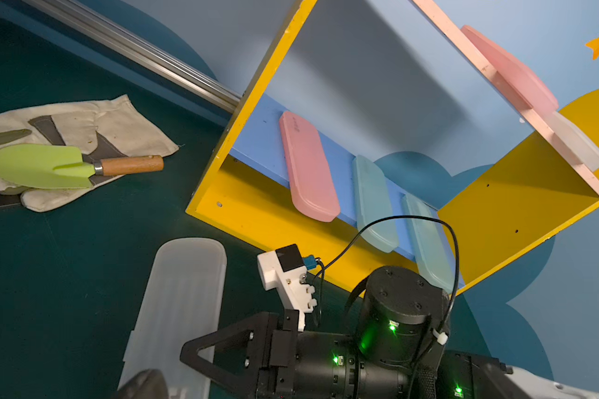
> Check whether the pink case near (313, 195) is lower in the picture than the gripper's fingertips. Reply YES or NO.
NO.
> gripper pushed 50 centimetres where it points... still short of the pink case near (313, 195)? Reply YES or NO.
NO.
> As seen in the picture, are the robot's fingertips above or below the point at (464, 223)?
Below.
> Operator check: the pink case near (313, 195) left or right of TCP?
Left.
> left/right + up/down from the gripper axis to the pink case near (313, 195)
Left: 1.1 centimetres; down: 10.7 centimetres.
